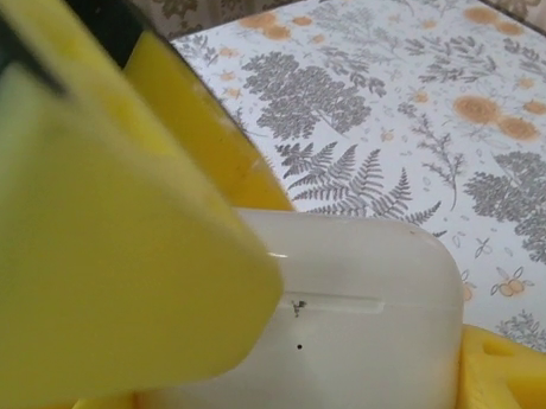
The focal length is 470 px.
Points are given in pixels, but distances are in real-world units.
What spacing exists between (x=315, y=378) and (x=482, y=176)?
340mm

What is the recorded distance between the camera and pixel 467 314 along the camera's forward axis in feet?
0.974

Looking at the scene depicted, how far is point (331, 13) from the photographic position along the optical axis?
555 millimetres

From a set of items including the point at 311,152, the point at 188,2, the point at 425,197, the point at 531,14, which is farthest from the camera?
the point at 188,2

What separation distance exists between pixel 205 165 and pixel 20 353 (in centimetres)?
6.6

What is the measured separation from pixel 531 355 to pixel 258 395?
0.152ft

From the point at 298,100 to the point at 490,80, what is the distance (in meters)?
0.195

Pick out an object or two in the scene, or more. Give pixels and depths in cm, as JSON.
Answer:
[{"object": "white charging case", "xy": [368, 336], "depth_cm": 7.6}]

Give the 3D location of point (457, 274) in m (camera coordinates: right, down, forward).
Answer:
(0.032, 0.012, 0.081)

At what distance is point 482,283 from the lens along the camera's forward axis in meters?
0.310

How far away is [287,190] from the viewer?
0.375 metres

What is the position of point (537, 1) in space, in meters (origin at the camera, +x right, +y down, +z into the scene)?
(0.304, -0.234, 0.508)

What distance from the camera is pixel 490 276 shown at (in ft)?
1.025

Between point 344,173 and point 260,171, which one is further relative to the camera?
point 344,173

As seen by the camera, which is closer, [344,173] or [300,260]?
[300,260]

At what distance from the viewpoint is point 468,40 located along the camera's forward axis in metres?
0.498

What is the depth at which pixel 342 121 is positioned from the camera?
0.424m

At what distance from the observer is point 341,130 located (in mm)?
417
